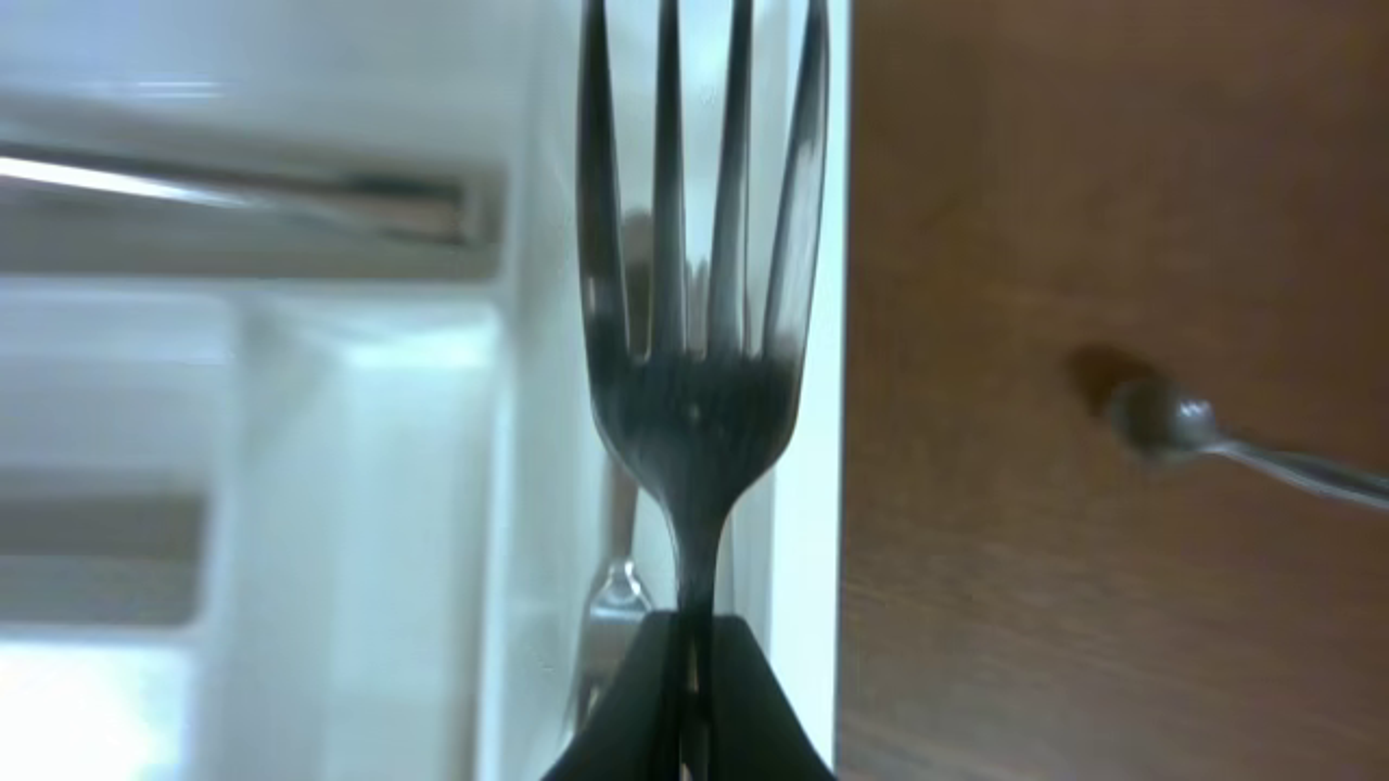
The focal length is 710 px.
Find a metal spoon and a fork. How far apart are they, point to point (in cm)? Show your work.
Metal spoon: pixel (1160, 415), depth ≈ 22.9 cm
Fork: pixel (697, 402), depth ≈ 9.1 cm
Gap in the image plane ≈ 15.3 cm
Depth gap = 22.9 − 9.1 = 13.8 cm
Straight-line distance = √(gap in the image plane² + depth gap²) = √(15.3² + 13.8²) = 20.6 cm
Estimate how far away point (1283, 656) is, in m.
0.219
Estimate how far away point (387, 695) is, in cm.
23.6
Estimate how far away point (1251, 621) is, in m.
0.220
